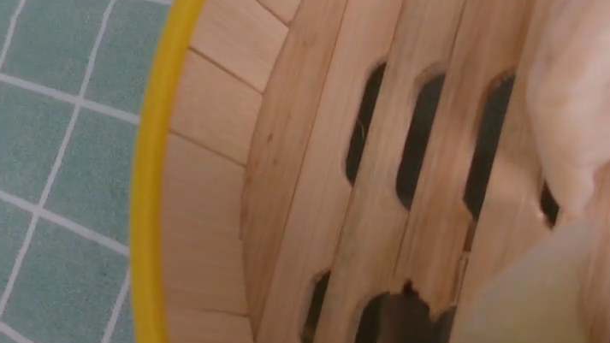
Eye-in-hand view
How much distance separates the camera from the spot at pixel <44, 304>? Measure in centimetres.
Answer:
22.6 centimetres
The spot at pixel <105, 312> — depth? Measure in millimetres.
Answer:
215 millimetres
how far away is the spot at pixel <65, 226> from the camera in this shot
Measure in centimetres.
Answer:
23.0 centimetres
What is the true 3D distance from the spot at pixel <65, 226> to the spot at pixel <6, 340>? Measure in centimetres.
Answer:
4.0 centimetres
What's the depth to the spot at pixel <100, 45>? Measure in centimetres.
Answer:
23.8 centimetres
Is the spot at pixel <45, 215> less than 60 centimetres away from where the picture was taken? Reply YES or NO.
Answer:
YES
